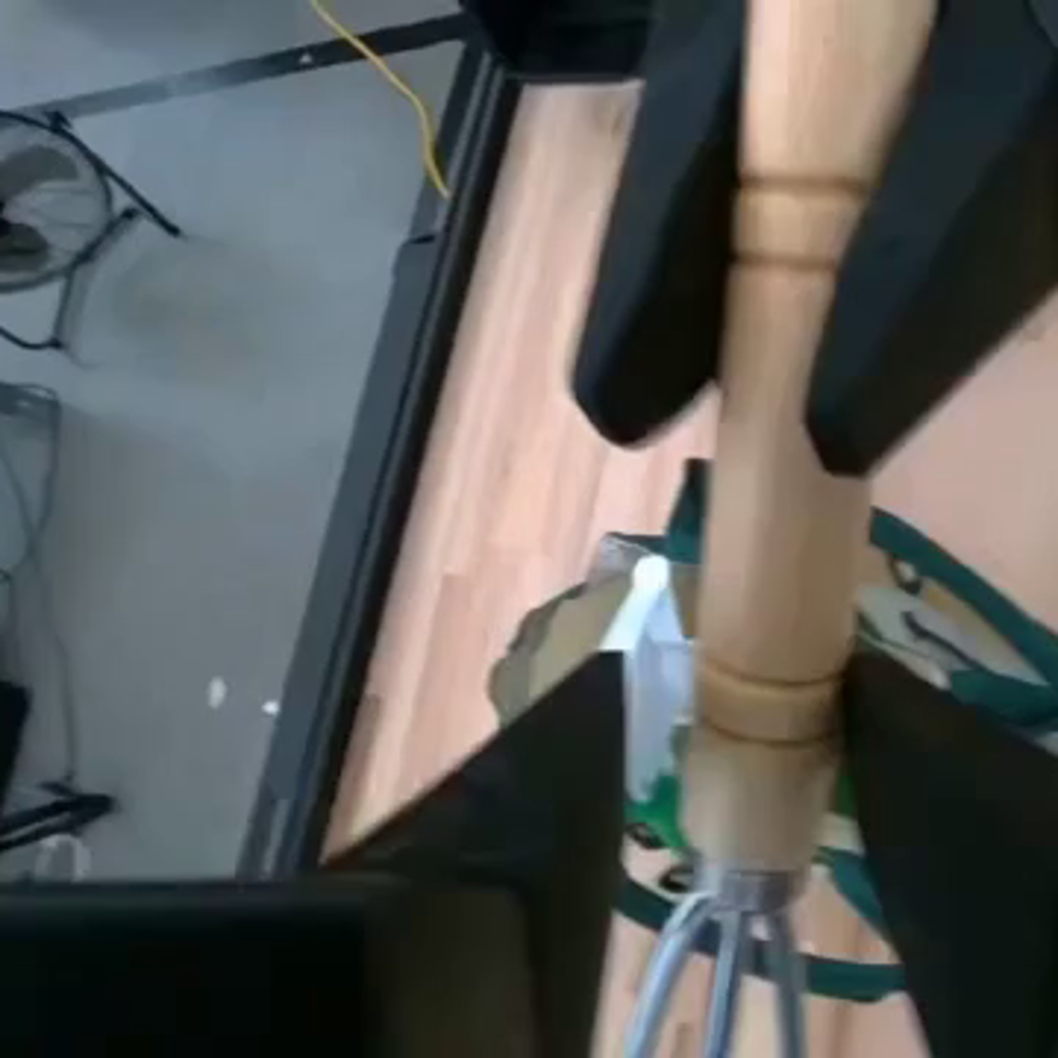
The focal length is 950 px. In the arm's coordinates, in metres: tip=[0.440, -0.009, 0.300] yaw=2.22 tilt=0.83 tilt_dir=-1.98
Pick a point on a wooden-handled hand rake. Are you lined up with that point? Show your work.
Wooden-handled hand rake: pixel (771, 442)
Where the gripper would land if lowered straight down: (742, 704)
Error right in the picture ≈ 0.015 m
Error up in the picture ≈ 0.019 m
Picture right, in the arm's axes = (cos(yaw), sin(yaw)) = (cos(2.22), sin(2.22)) = (-0.605, 0.797)
Picture up, in the arm's axes = (-sin(yaw), cos(yaw)) = (-0.797, -0.605)
Move = error right × picture right + error up × picture up = 0.015 × (-0.605, 0.797) + 0.019 × (-0.797, -0.605) = (-0.024, 0.000) m
New position = tip + move = (0.440, -0.009) + (-0.024, 0.000) = (0.416, -0.009) m
Distance to move = √((-0.024)² + 0.000²) = 0.024 m
Lined up (within 0.02 m)? 0.024 ≥ 0.02, so no
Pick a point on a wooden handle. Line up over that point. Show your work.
Wooden handle: pixel (756, 636)
Where the gripper would land if lowered straight down: (742, 704)
Error right in the picture ≈ 0.008 m
Error up in the picture ≈ 0.004 m
Picture right, in the arm's axes = (cos(yaw), sin(yaw)) = (cos(2.22), sin(2.22)) = (-0.605, 0.797)
Picture up, in the arm's axes = (-sin(yaw), cos(yaw)) = (-0.797, -0.605)
Move = error right × picture right + error up × picture up = 0.008 × (-0.605, 0.797) + 0.004 × (-0.797, -0.605) = (-0.008, 0.004) m
New position = tip + move = (0.440, -0.009) + (-0.008, 0.004) = (0.432, -0.005) m
Distance to move = √((-0.008)² + 0.004²) = 0.009 m
Lined up before moving (within 0.02 m)? 0.009 < 0.02, so yes
